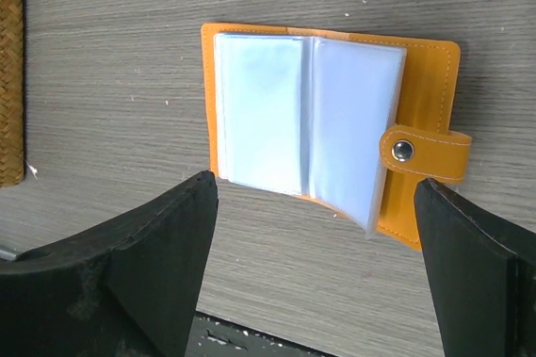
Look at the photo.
Input: How far left/right must the TCP travel to sit in line with the orange folding card holder at x=442, y=146?
Output: 55 mm right.
Input: Still short of the orange folding card holder at x=442, y=146 after the jaws advance 40 mm straight ahead? Reply YES or NO.
Output: NO.
